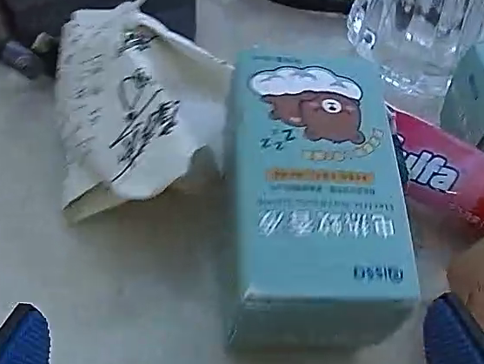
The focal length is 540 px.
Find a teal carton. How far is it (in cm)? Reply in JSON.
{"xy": [324, 272], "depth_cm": 12.9}
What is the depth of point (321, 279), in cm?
12.8
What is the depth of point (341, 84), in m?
0.16
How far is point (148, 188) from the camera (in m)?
0.16
